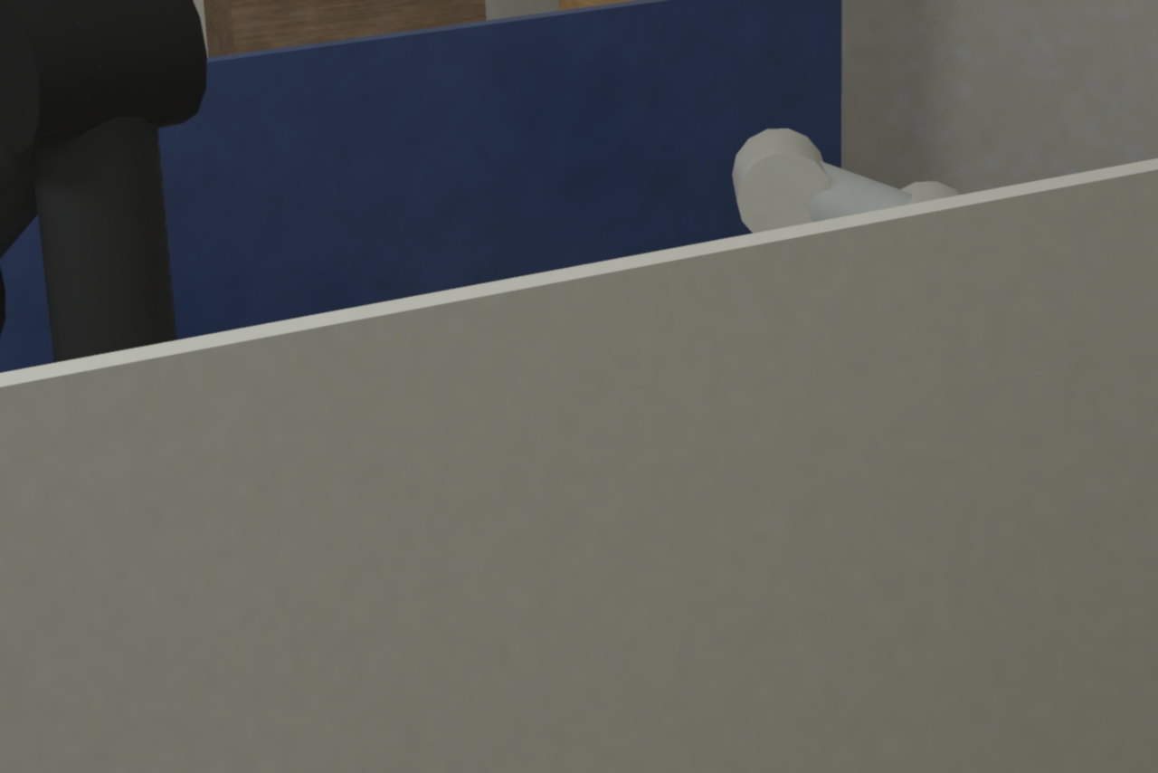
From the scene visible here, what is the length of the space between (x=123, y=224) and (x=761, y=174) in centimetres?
77.0

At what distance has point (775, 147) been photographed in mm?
2122

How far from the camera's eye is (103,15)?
1436 millimetres

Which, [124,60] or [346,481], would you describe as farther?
[124,60]

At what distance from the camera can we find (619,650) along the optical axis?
4.370 feet

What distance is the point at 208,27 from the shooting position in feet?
14.853

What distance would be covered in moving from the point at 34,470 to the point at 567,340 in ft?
0.940

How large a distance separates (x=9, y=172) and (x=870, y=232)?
1.801ft

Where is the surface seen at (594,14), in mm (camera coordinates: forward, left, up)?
(2394, -16, 372)

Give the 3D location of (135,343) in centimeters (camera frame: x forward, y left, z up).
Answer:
(150.9, 27.9, 2.7)

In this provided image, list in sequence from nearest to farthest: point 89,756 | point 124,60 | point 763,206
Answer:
point 89,756 → point 124,60 → point 763,206

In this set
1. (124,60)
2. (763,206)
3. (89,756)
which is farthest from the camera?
(763,206)

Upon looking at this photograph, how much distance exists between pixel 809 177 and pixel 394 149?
1.464ft

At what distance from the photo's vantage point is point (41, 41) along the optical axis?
1.410 meters

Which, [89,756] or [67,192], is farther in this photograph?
[67,192]

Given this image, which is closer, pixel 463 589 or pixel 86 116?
pixel 463 589

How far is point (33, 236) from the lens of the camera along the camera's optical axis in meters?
2.188

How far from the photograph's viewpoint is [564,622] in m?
1.309

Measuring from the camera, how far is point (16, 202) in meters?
1.527

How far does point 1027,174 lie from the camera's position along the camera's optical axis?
5668 mm

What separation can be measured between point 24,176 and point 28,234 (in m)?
0.696

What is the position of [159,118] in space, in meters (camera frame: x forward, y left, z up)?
(1.484, 0.259, 0.166)

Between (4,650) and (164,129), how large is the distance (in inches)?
44.28
